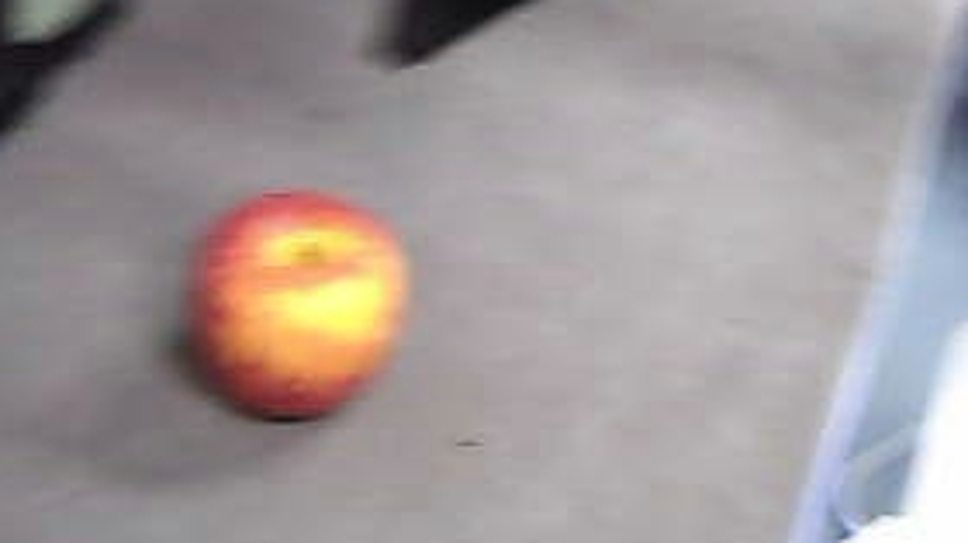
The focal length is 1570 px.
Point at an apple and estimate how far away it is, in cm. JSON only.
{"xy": [299, 288], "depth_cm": 53.6}
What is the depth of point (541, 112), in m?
0.700
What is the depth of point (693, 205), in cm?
67.5
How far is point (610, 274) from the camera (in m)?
0.644
